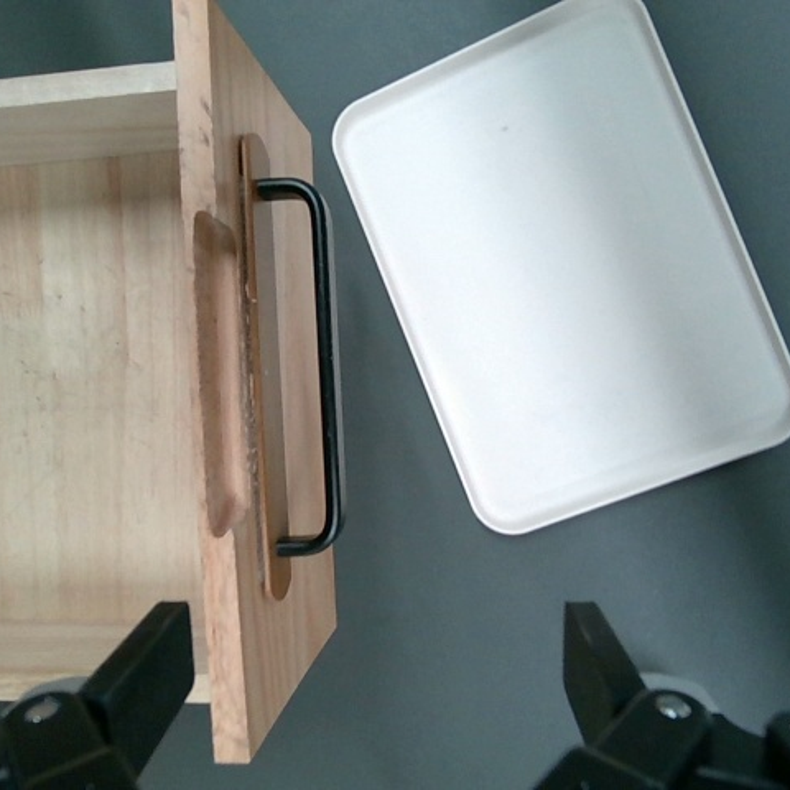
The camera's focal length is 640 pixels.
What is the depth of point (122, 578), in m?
0.36
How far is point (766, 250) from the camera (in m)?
0.49
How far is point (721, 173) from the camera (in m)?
0.49
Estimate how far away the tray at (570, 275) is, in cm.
52.3
